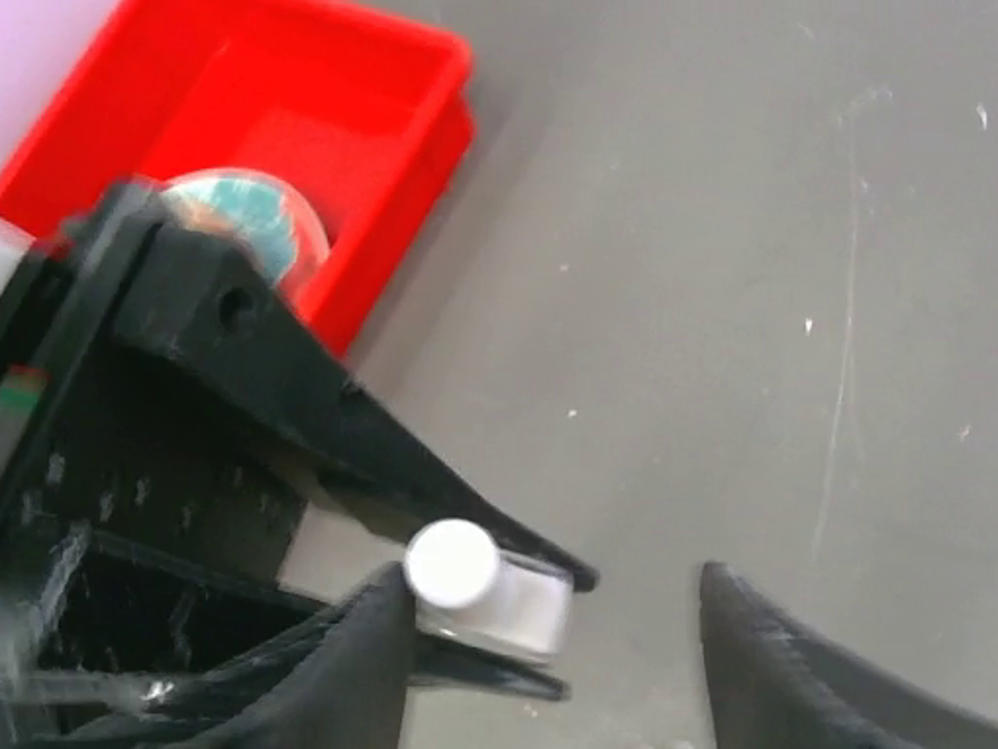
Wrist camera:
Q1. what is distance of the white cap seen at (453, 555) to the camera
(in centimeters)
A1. approx. 13.3 cm

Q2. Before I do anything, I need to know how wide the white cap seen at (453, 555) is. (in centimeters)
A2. approx. 1.6 cm

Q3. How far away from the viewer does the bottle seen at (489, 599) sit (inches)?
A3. approx. 5.4 in

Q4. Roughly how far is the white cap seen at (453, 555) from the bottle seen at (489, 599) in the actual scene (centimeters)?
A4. approx. 1.1 cm

